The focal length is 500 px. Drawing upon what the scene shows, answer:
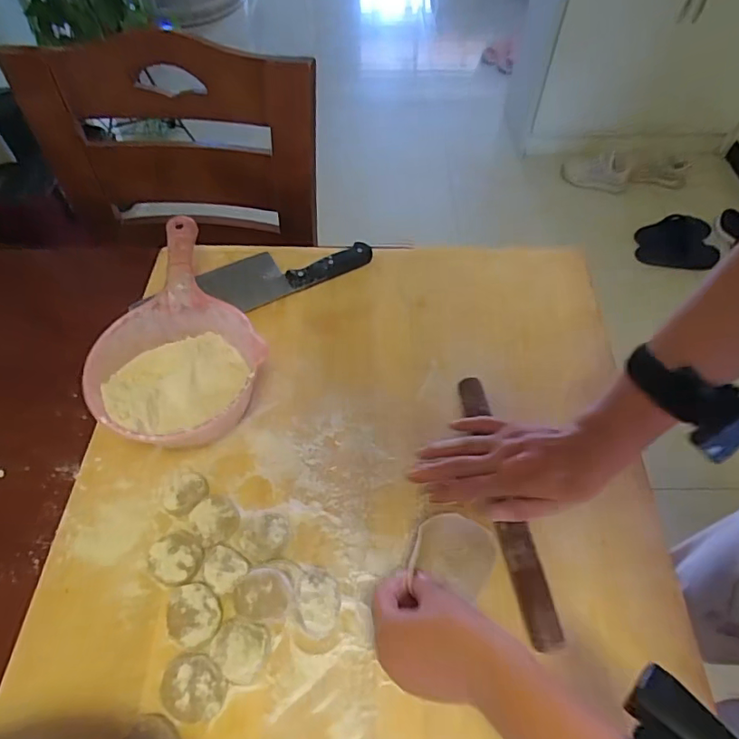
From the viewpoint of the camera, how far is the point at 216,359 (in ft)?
1.72

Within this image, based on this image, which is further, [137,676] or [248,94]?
[248,94]

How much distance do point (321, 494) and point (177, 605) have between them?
0.487ft

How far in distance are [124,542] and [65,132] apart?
24.92 inches

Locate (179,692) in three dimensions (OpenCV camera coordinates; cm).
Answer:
(-14.3, 24.4, 38.0)

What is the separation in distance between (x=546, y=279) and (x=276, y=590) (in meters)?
0.48

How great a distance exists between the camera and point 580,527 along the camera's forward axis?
45.6 cm

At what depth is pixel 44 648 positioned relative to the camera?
404mm

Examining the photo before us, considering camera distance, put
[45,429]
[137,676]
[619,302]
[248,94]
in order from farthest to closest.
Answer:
[619,302]
[248,94]
[45,429]
[137,676]

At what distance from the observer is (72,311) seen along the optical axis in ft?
2.35

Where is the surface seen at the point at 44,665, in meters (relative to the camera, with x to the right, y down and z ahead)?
(-0.256, 0.233, 0.397)

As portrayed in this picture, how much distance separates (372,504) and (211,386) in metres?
0.20

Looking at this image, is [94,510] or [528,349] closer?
[94,510]

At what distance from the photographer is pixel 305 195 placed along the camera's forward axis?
823mm

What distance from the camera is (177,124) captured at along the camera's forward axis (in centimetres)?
75.1

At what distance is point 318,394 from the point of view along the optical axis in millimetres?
536

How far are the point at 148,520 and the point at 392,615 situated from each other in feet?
0.80

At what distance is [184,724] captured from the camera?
0.38 meters

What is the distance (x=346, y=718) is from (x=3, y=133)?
6.493 ft

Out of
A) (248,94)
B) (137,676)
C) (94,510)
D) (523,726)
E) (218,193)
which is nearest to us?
(523,726)

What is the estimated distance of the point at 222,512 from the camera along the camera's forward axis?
1.503 ft

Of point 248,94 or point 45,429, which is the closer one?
point 45,429

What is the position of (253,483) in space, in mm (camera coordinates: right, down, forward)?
(-112, 109, 484)
